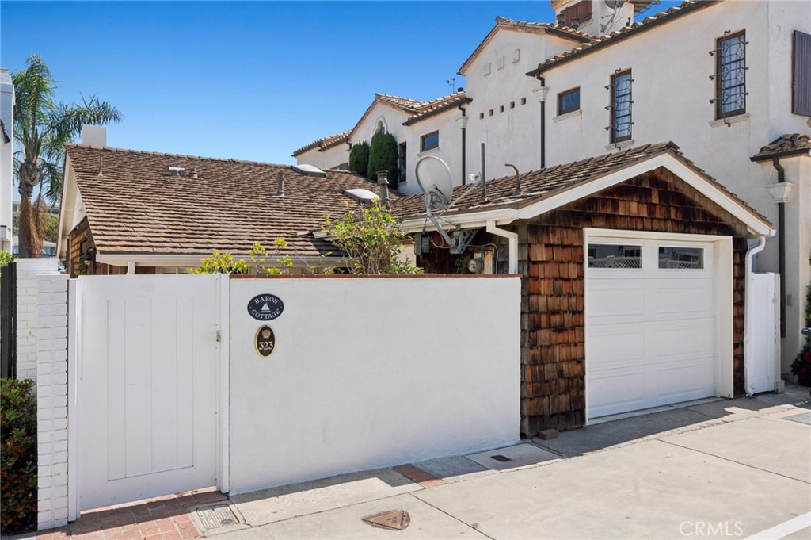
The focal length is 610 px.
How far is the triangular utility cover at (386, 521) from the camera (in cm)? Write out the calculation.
Opposite edges: (361, 519), (410, 519)
True size ≈ 32.9 cm
Size in the image = 410 − 361 = 49 px
Distance = focal length × true size / size in the image = 610 × 32.9 / 49 = 409.6 cm
